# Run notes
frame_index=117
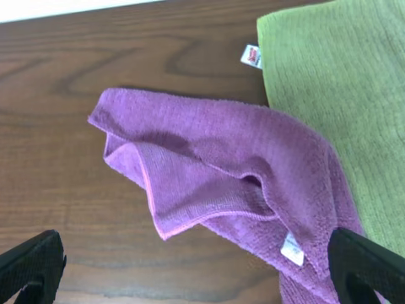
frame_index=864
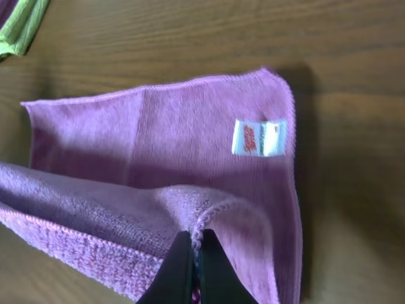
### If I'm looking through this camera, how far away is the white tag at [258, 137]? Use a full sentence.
From the viewpoint of this photo, the white tag at [258, 137] is 7.0 inches away.

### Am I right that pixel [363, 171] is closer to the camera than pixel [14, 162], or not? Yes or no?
yes

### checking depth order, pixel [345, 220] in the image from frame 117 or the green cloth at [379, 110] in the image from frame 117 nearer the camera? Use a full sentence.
Looking at pixel [345, 220] in the image from frame 117 and the green cloth at [379, 110] in the image from frame 117, what sits nearer the lens is pixel [345, 220] in the image from frame 117.

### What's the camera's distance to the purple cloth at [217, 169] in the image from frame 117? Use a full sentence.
The z-distance from the camera to the purple cloth at [217, 169] in the image from frame 117 is 10.3 inches.

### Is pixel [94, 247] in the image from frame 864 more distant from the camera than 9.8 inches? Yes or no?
no

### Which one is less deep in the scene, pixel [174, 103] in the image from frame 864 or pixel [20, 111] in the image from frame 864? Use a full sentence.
Comparing pixel [174, 103] in the image from frame 864 and pixel [20, 111] in the image from frame 864, the smaller distance from the camera belongs to pixel [174, 103] in the image from frame 864.

